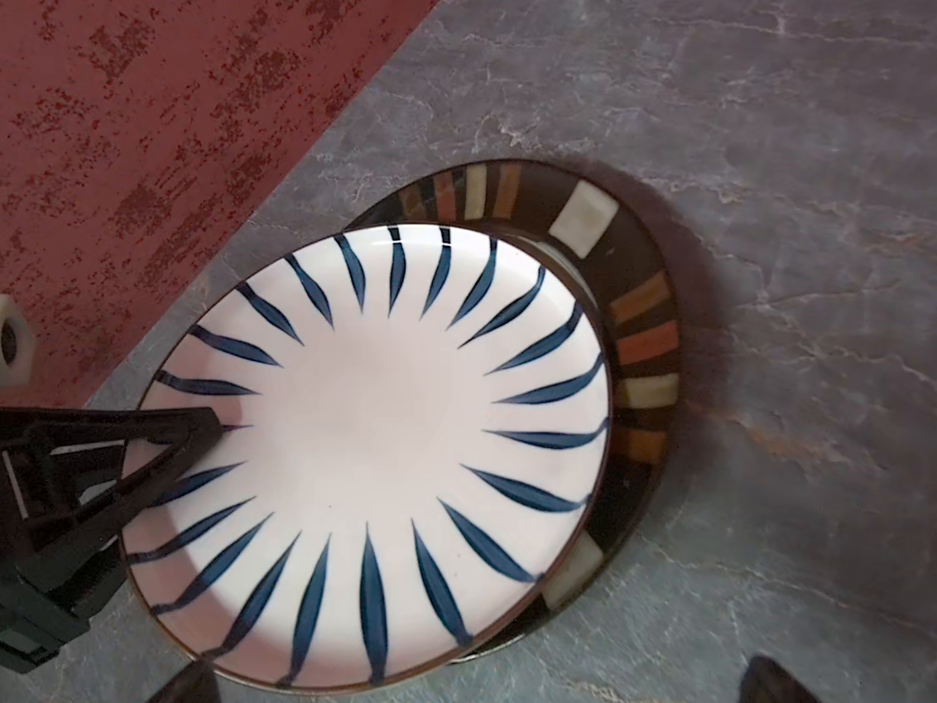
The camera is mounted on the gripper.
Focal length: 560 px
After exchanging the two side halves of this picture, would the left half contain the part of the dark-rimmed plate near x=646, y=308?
yes
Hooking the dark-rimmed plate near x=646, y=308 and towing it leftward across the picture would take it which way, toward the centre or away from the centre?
toward the centre
